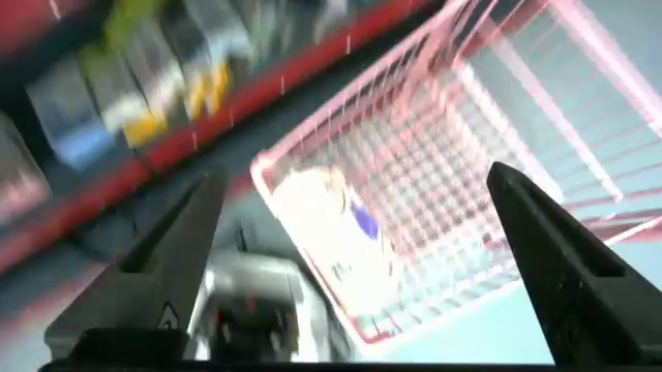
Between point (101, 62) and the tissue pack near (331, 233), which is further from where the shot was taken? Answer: point (101, 62)
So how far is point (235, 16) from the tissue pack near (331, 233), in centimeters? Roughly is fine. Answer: 51
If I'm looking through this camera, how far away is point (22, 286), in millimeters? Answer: 1232
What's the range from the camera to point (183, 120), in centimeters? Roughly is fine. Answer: 76
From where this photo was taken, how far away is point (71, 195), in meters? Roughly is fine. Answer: 0.78
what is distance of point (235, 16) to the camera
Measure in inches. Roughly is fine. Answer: 27
